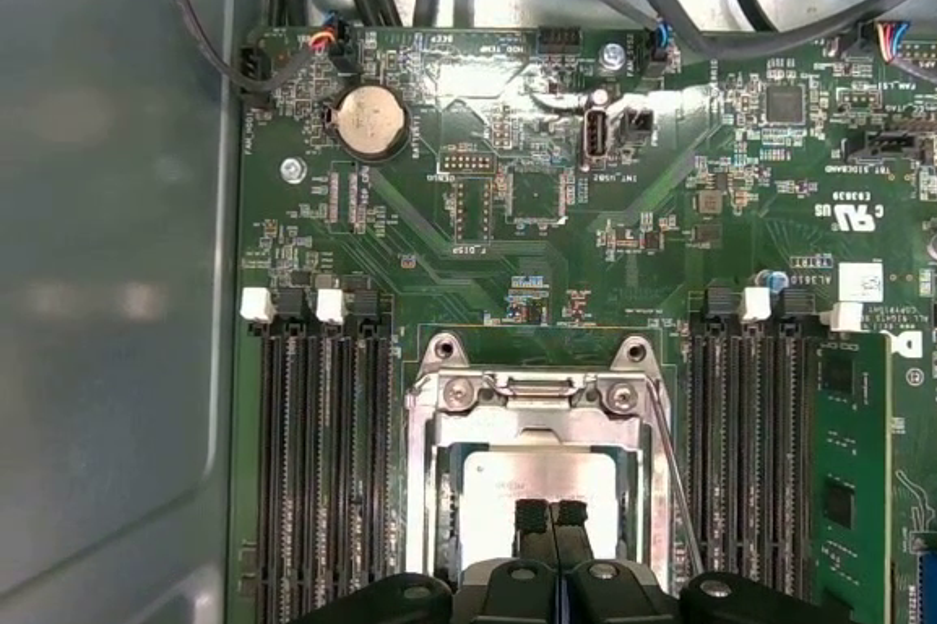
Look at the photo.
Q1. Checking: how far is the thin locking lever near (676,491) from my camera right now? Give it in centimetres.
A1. around 18.4 centimetres

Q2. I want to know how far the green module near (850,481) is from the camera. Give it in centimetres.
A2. around 16.5 centimetres

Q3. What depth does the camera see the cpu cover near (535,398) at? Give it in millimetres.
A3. around 182 millimetres

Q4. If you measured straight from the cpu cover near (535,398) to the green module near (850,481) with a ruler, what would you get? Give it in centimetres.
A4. around 8.5 centimetres

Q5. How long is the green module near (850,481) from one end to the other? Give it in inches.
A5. around 2.7 inches

